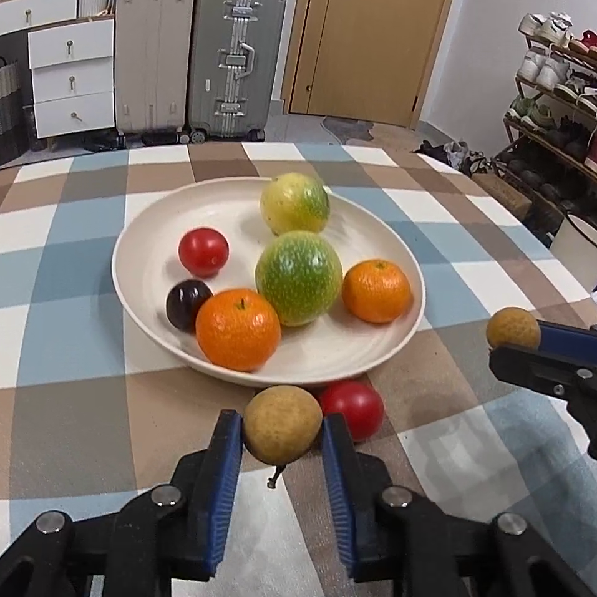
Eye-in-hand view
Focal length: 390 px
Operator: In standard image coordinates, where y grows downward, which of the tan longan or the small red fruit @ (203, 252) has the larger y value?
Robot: the tan longan
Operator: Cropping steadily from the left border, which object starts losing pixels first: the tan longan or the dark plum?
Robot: the dark plum
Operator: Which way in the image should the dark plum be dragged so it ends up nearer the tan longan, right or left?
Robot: right
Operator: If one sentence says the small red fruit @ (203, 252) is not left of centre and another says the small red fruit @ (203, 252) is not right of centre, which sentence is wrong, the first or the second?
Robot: the first
